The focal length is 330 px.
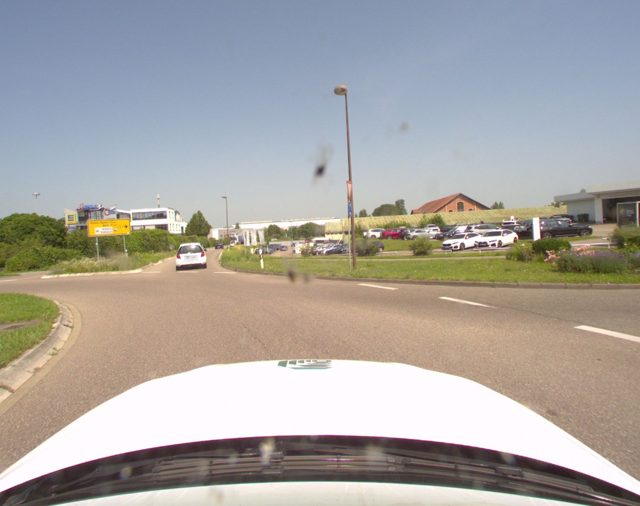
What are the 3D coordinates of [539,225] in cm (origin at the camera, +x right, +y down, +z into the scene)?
(1762, -227, 2780)

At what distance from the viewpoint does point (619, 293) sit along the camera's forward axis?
303 inches

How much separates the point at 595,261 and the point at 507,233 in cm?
1886

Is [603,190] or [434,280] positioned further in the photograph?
[603,190]

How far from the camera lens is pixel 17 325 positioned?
5.98 m

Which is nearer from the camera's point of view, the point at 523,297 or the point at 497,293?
the point at 523,297

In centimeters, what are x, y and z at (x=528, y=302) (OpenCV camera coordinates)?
(428, 100, 721)

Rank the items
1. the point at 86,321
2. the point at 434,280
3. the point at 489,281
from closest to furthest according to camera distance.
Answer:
the point at 86,321
the point at 489,281
the point at 434,280

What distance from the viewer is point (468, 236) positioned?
96.9ft

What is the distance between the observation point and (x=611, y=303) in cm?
685

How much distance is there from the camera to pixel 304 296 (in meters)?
8.63

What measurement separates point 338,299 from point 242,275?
757 cm

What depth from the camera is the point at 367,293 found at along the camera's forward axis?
8844mm

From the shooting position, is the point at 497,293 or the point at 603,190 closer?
the point at 497,293

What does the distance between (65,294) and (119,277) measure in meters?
5.81

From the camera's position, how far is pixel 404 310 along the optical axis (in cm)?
676

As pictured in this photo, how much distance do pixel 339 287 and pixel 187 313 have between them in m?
4.45

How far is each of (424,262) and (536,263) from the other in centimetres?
578

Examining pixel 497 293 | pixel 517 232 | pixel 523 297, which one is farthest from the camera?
pixel 517 232

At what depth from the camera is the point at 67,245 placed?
31965 millimetres

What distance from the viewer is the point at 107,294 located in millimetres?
10464

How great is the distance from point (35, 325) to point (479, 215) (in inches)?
3307

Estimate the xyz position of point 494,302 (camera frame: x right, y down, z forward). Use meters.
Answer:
(3.67, 1.01, 7.33)
